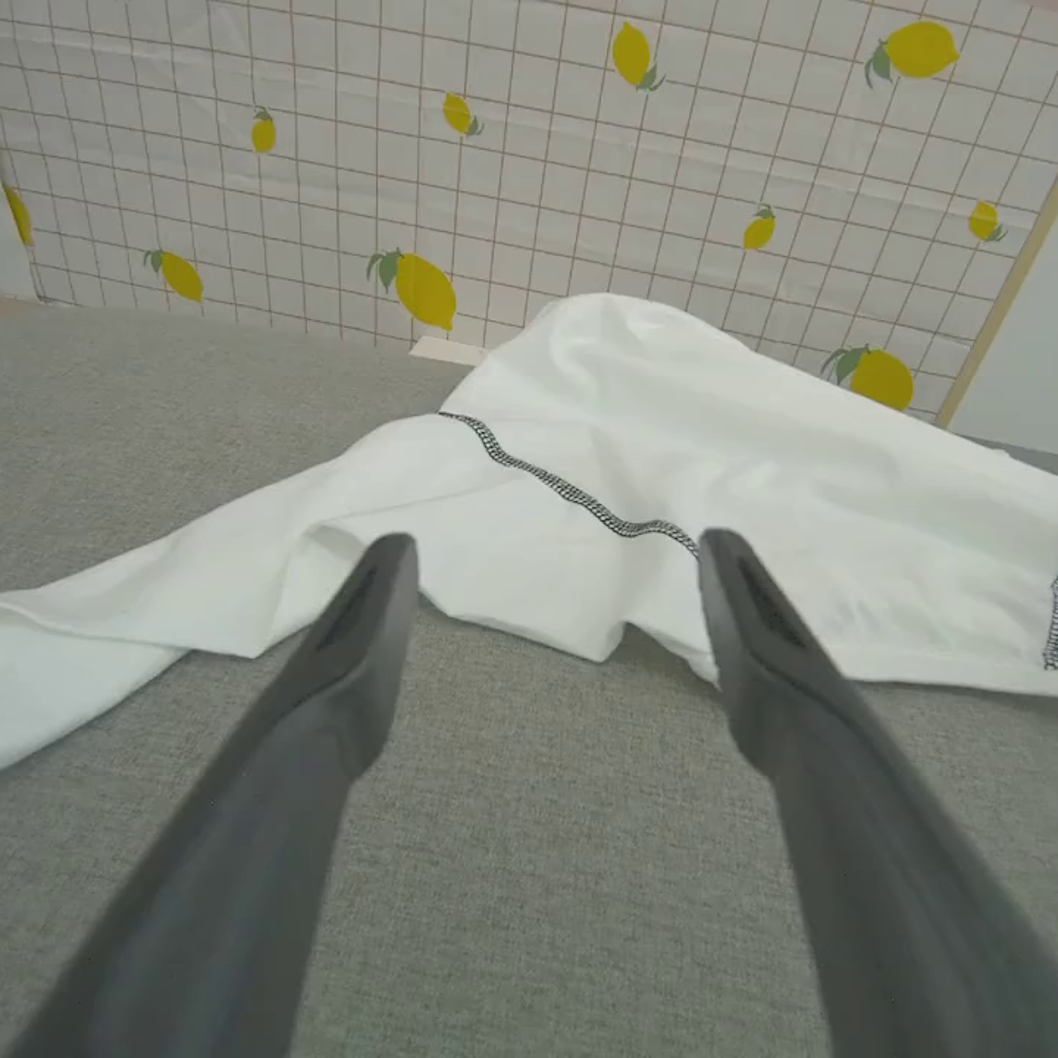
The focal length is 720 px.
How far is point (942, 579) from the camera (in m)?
0.309
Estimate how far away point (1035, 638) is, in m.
0.286
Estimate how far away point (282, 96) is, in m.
0.822
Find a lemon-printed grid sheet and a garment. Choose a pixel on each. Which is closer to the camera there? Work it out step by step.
Lemon-printed grid sheet: pixel (362, 171), depth ≈ 85.8 cm
Garment: pixel (623, 435), depth ≈ 36.7 cm
Compare the depths: 36.7 < 85.8
Closer to the camera: garment
